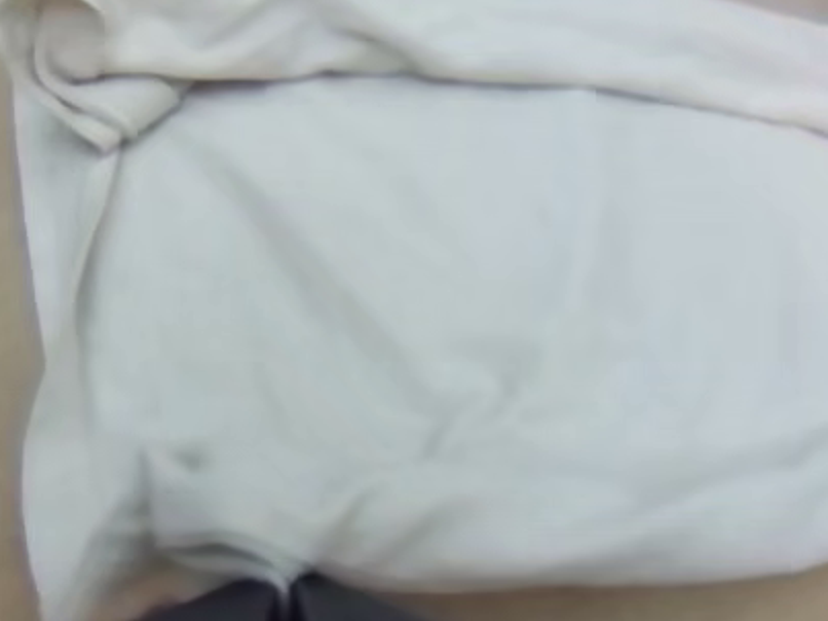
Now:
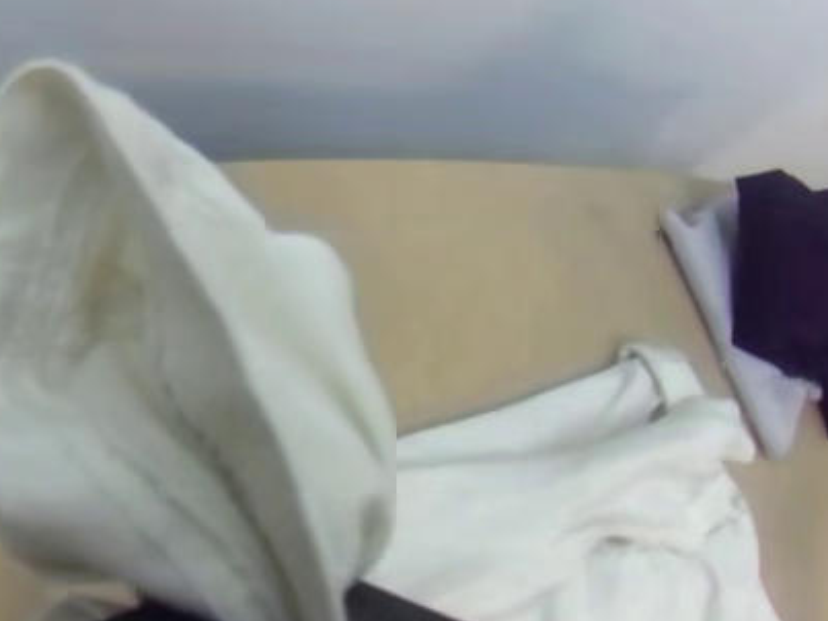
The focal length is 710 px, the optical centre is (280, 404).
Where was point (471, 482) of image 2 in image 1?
[777, 29]
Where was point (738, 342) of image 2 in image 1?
out of view
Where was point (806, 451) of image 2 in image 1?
out of view
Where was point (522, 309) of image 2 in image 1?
out of view
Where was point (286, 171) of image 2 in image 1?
out of view
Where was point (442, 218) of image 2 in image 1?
out of view
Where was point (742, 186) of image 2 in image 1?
out of view
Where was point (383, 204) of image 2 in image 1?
out of view
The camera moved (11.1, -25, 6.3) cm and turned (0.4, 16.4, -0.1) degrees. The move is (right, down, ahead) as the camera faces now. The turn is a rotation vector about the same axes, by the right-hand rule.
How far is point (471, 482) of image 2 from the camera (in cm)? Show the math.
In image 1: (777, 29)
Lens distortion: too large to triangulate
Estimated depth ≈ 30.3 cm
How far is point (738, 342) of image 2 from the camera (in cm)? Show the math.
In image 1: out of view, so can't triangulate
Estimated depth ≈ 45.0 cm
